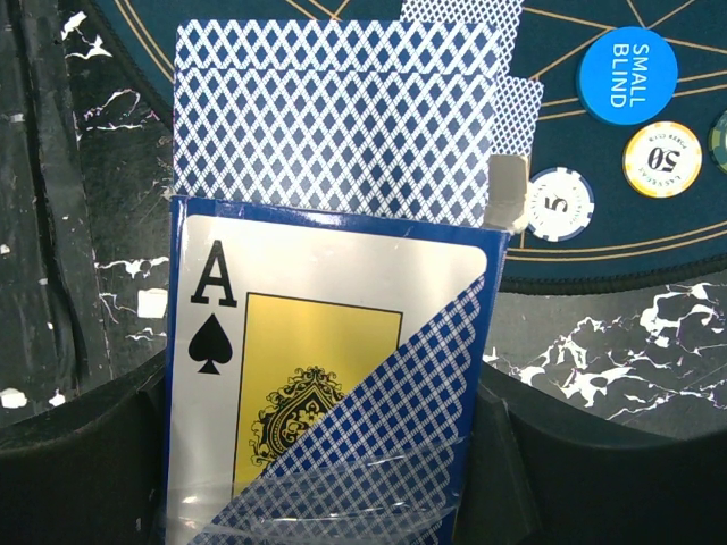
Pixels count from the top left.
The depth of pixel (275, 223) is 9.4 centimeters.
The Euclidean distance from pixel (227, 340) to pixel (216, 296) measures 0.9 centimeters.
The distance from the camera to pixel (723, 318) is 29.2 centimeters.
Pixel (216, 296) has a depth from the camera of 9.6 centimeters.
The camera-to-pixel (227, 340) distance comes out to 9.7 centimeters.
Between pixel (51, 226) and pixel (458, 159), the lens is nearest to pixel (458, 159).
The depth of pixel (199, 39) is 9.4 centimeters.
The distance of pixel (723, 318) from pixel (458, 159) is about 27.3 centimeters.
